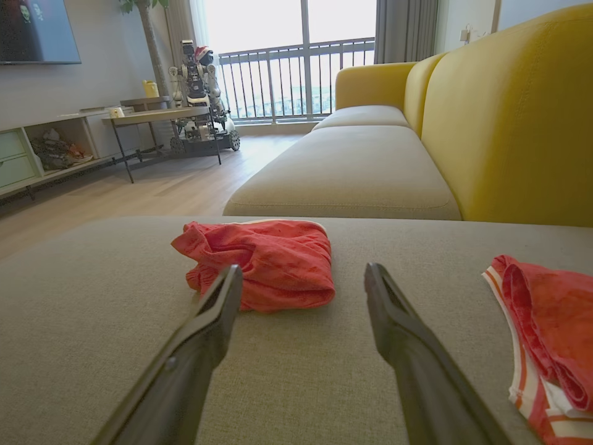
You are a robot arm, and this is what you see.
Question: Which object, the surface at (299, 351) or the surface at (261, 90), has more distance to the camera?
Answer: The surface at (261, 90).

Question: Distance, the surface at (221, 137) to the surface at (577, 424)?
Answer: 2.94 metres.

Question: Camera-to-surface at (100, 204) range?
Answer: 1.86 metres.

